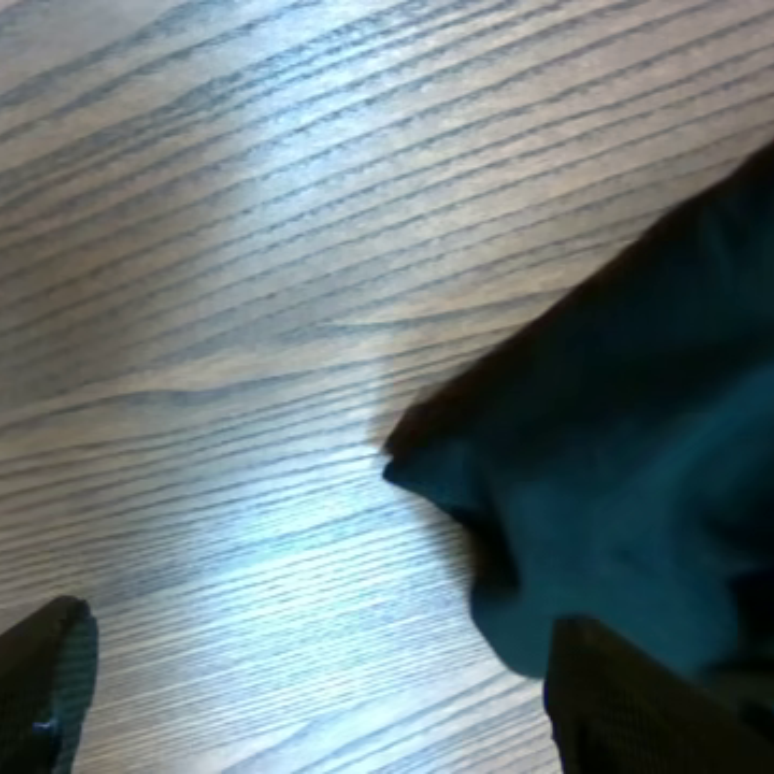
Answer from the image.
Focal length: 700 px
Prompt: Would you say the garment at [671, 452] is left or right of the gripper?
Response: right

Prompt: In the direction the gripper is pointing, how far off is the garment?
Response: 139 mm

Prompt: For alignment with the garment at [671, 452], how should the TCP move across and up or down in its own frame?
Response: right 121 mm and down 55 mm

